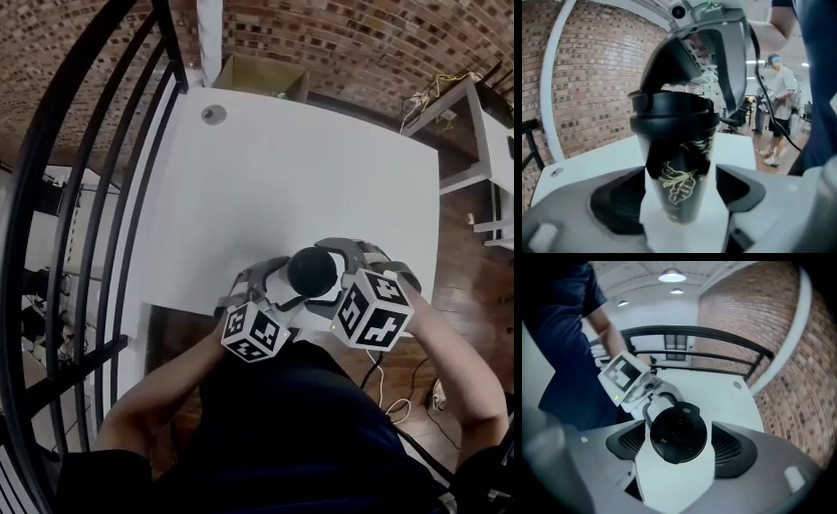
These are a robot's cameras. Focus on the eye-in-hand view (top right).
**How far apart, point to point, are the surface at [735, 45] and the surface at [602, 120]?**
1124 mm

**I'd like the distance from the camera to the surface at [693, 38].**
89 mm

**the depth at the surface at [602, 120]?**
780 mm

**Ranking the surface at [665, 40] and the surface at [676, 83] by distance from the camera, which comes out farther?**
the surface at [676, 83]

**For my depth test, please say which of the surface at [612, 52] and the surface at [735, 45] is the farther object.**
the surface at [612, 52]

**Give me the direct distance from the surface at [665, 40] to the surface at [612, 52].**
1185 mm

